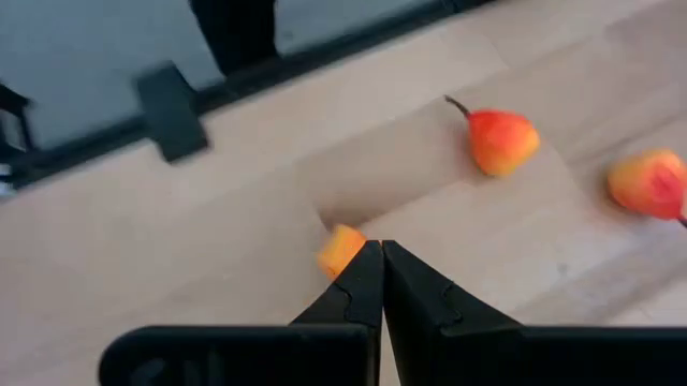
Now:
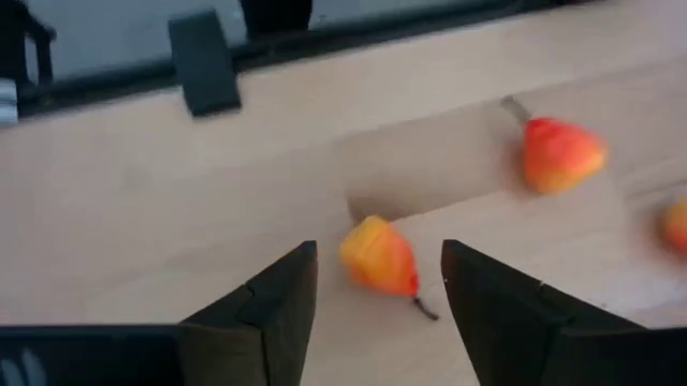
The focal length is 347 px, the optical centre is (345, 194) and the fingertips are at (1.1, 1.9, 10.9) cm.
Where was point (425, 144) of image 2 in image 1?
[382, 149]
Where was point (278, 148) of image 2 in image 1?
[249, 177]
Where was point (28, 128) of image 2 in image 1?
[21, 198]
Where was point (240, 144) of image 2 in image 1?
[215, 180]
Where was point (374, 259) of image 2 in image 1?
[345, 263]
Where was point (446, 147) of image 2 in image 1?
[401, 149]
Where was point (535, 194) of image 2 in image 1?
[488, 177]
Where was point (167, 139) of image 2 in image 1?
[148, 187]
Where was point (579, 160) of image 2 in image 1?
[517, 143]
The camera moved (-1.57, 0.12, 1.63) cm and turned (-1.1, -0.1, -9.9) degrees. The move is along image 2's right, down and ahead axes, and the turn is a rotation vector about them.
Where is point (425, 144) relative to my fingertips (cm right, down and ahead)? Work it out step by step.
In image 1: (382, 149)
Lens distortion: small
Corrected for the turn = (382, 149) rotated by (1.1, 0.1, 9.9) degrees = (390, 149)
Parallax in x = 390 - 425 = -35 px
Pixels from centre = 390 - 345 = 45 px
Depth = (focal length * move right - pixels from centre * move ahead) / parallax = (347 * (-1.57) - 45 * 1.63) / (-35) = (-544.79 - 73.35) / (-35) = -618.14 / (-35) = 17.7 cm
Right of the camera = (x - centre x) * depth / focal length = (425 - 345) * 17.7 / 347 = 4.1 cm
Down from the camera = (y - centre y) * depth / focal length = (144 - 194) * 17.7 / 347 = -2.6 cm
From the fingertips = (right, down, depth) - fingertips = (4.1, -2.6, 17.7) - (1.1, 1.9, 10.9) = (3.0, -4.5, 6.8) cm
Between the fingers? no
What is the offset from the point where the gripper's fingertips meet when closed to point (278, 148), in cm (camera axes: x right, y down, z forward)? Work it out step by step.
In image 1: (249, 177)
Lens distortion: small
Corrected for the turn = (249, 177) rotated by (1.1, 0.1, 9.9) degrees = (254, 154)
Parallax in x = 254 - 278 = -24 px
Pixels from centre = 254 - 345 = -91 px
Depth = (focal length * move right - pixels from centre * move ahead) / parallax = (347 * (-1.57) - (-91) * 1.63) / (-24) = (-544.79 - (-148.33)) / (-24) = -396.46 / (-24) = 16.5 cm
Right of the camera = (x - centre x) * depth / focal length = (278 - 345) * 16.5 / 347 = -3.2 cm
Down from the camera = (y - centre y) * depth / focal length = (148 - 194) * 16.5 / 347 = -2.2 cm
From the fingertips = (right, down, depth) - fingertips = (-3.2, -2.2, 16.5) - (1.1, 1.9, 10.9) = (-4.3, -4.1, 5.6) cm
Between the fingers? no
